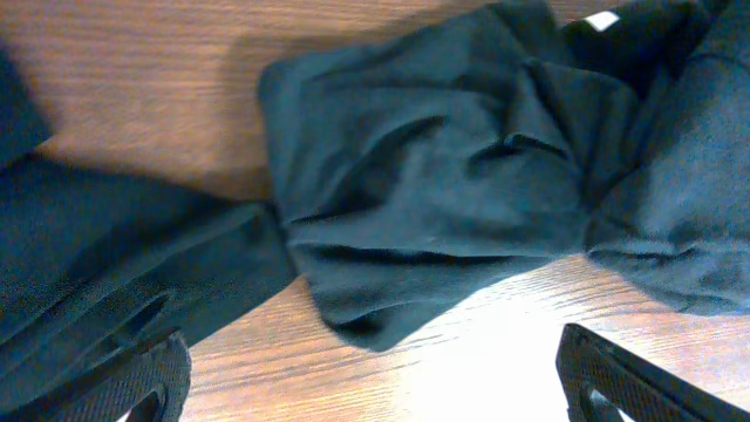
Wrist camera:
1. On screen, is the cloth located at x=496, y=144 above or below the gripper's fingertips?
above
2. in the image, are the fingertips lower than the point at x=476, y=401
no
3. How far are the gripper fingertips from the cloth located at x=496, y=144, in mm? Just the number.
161
